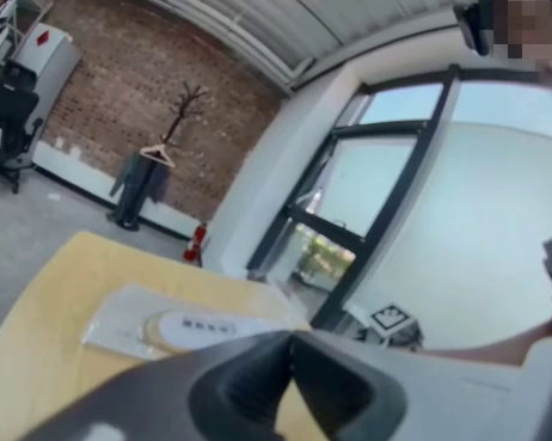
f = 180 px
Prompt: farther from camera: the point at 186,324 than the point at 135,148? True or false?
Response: false

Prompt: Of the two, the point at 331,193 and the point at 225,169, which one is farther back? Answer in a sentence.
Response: In this photo, of the point at 331,193 and the point at 225,169, the more distant one is the point at 225,169.

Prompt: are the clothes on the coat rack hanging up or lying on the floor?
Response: hanging up

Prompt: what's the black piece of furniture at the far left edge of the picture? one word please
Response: chair

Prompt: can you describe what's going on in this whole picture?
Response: it's a tilted view of a room with a brick wall, a grey floor and tall dark-framed windows. a light wood table with a white object in clear plastic sits in front of the dark gripper at the bottom. a coat rack, a fire extinguisher and an office chair are further back.

